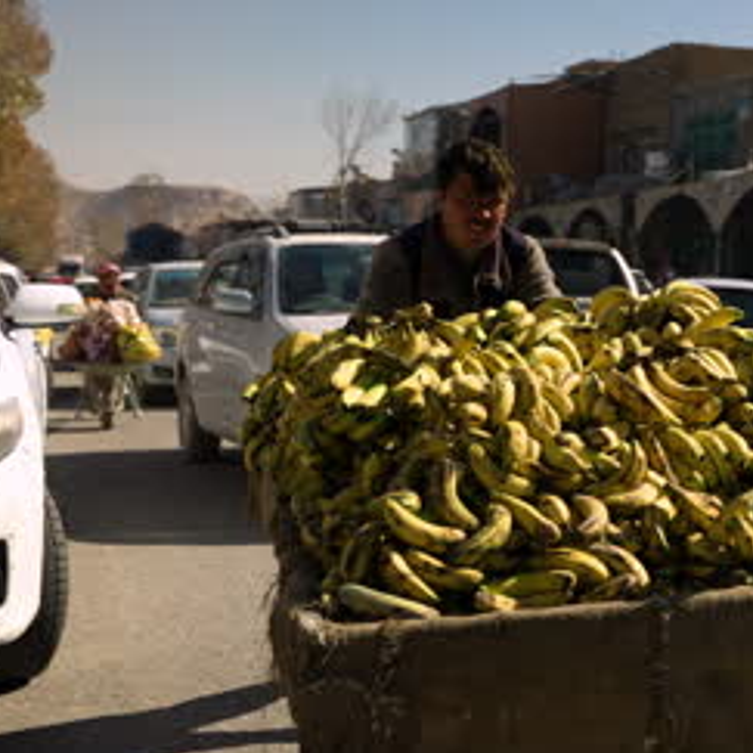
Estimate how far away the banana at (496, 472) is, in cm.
264.6
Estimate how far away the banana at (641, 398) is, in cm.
294.1
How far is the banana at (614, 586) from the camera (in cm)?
241.2
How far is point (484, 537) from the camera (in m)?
2.477
